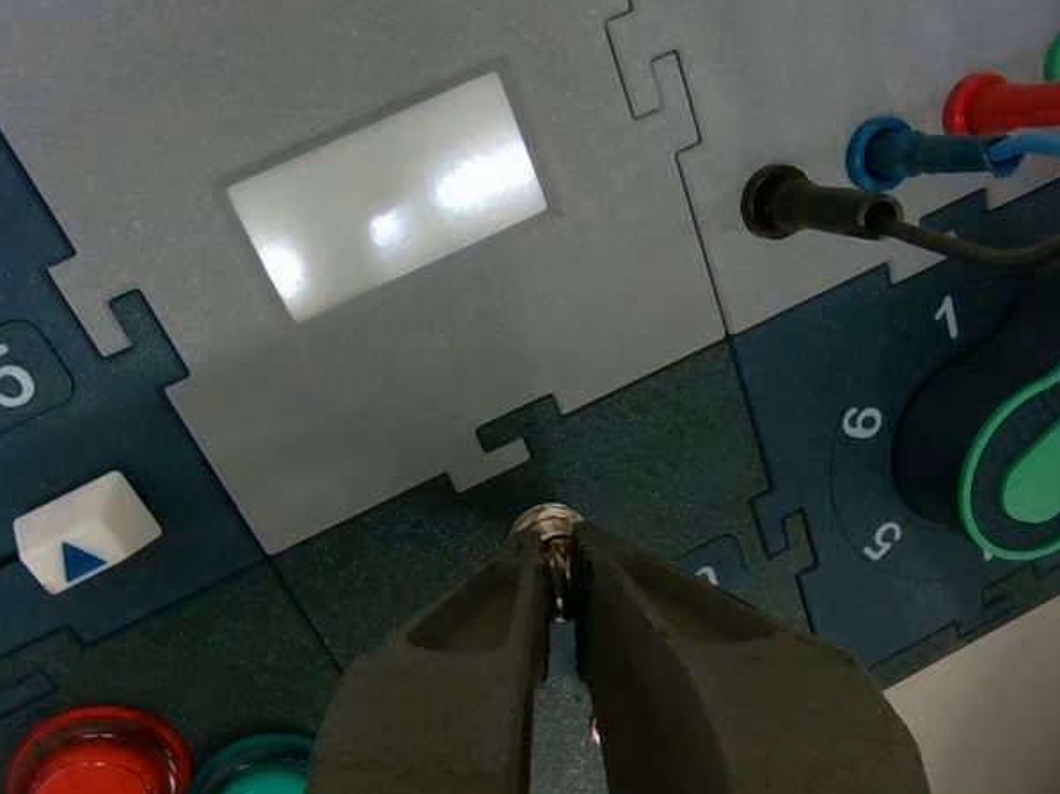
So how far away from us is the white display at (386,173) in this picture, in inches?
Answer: 5.0 in.
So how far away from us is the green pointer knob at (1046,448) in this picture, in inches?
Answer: 6.1 in.
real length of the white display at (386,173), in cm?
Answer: 4.9 cm.
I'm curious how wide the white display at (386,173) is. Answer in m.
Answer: 0.024 m.
